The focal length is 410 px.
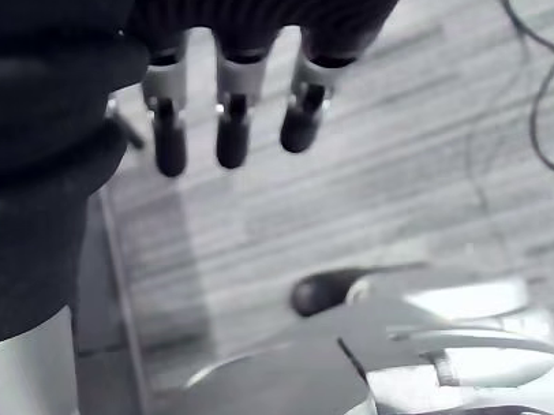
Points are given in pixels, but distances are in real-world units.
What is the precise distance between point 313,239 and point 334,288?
0.07m

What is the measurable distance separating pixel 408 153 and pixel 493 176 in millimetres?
96

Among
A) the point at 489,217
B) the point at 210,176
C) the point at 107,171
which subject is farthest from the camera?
the point at 210,176

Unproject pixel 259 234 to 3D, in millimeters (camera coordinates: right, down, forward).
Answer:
(-26, 38, 584)

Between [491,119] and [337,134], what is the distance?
0.577 ft

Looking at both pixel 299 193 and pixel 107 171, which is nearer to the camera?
pixel 107 171

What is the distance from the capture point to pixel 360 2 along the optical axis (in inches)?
3.76

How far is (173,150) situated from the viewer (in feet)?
0.55

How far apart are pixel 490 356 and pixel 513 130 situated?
19.73 inches

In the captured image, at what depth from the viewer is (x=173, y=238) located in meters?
0.61

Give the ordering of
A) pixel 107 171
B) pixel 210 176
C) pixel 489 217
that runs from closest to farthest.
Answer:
1. pixel 107 171
2. pixel 489 217
3. pixel 210 176

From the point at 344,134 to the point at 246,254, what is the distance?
212 millimetres

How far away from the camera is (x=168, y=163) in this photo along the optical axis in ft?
0.56

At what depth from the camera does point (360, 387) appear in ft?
0.33

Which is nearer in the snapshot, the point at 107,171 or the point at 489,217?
the point at 107,171

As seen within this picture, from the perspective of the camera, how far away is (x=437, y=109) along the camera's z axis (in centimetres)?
55.3

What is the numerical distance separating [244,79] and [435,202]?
0.44 m

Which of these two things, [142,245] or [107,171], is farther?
[142,245]

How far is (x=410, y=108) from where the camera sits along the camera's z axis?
56.0cm

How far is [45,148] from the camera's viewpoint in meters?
0.05

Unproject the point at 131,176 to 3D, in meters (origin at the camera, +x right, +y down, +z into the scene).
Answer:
(-0.234, -0.050, 0.639)

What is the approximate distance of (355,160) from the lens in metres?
0.57

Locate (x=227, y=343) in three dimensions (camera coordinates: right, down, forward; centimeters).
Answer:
(-7.0, 18.9, 56.7)
